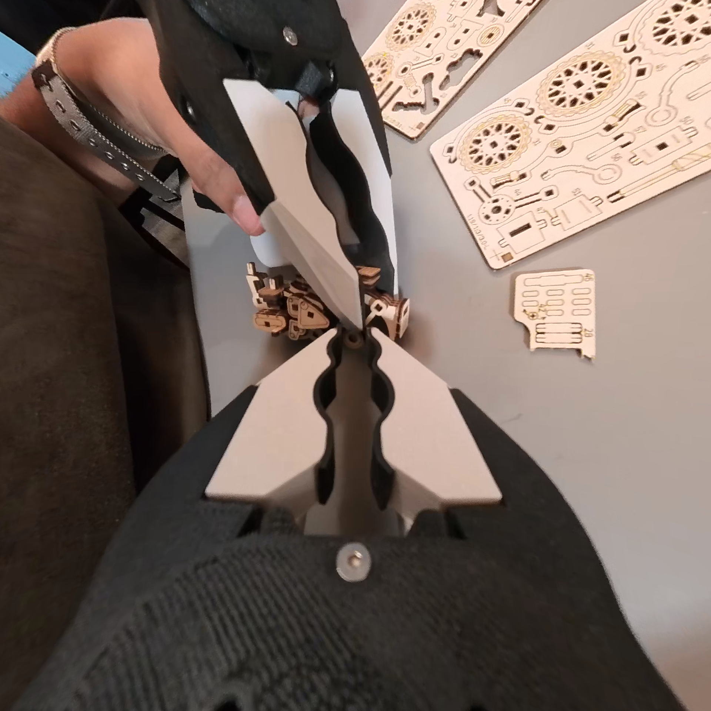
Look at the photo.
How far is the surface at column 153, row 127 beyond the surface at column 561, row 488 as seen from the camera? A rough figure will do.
0.03 metres

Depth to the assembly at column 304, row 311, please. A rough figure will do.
0.15 metres

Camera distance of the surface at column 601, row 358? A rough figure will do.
0.12 metres

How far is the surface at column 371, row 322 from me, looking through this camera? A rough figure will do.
0.15 metres

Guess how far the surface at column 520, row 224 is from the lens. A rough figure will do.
0.14 metres

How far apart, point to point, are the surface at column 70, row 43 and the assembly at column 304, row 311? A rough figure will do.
0.16 metres

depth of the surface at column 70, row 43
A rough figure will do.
0.14 metres

